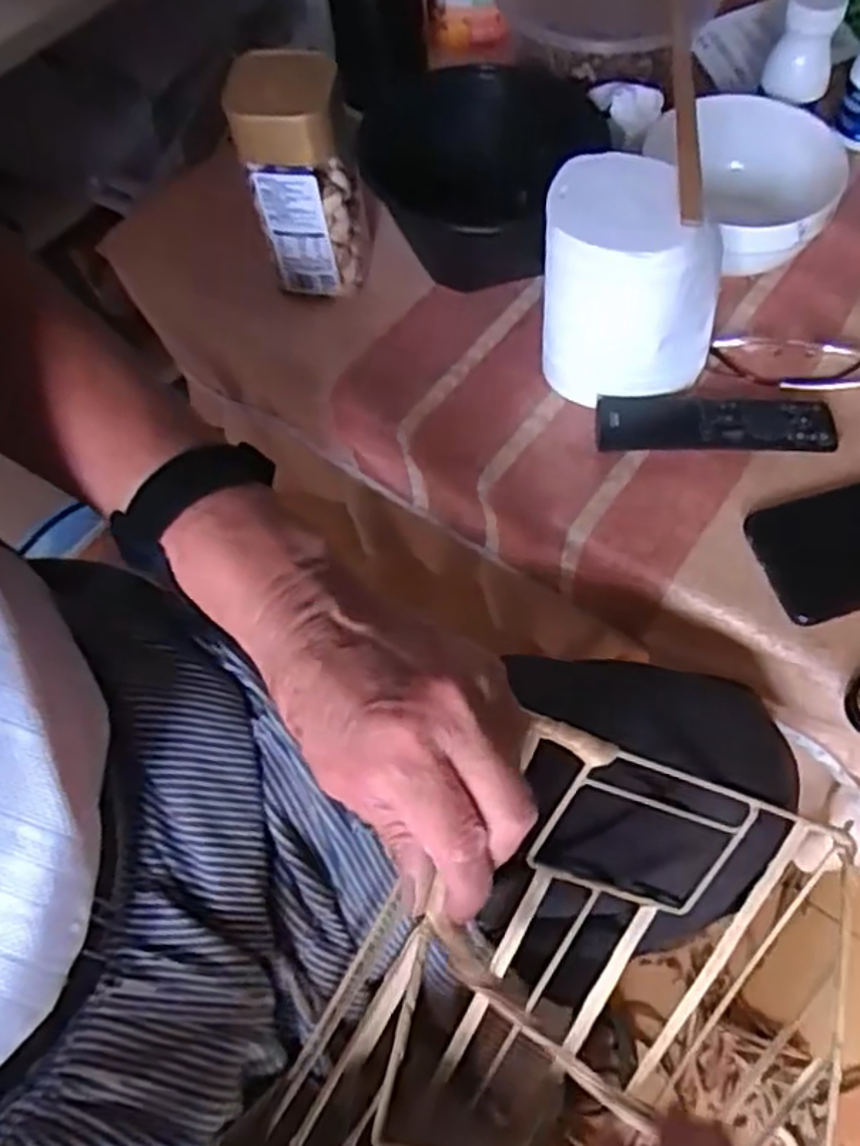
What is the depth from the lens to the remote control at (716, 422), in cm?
52.8
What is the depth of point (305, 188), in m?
0.516
